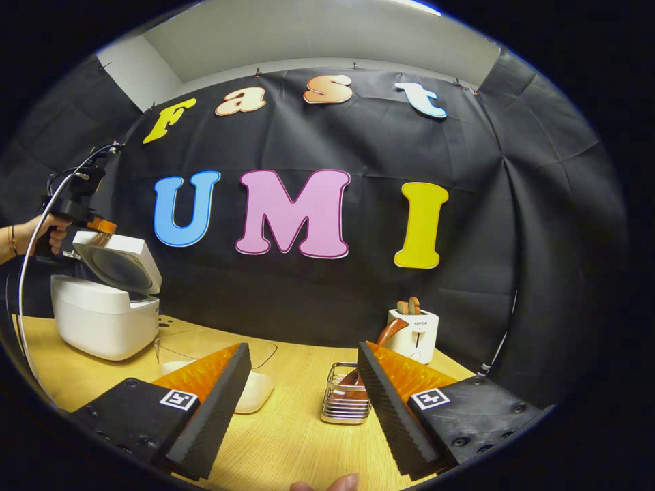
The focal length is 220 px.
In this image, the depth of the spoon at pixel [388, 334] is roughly 13.1 in.
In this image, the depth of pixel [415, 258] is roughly 26.6 in.
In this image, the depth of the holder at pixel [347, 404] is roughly 8.6 in.
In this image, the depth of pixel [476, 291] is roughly 23.6 in.
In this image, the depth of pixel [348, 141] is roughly 27.8 in.
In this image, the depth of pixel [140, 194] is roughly 26.4 in.
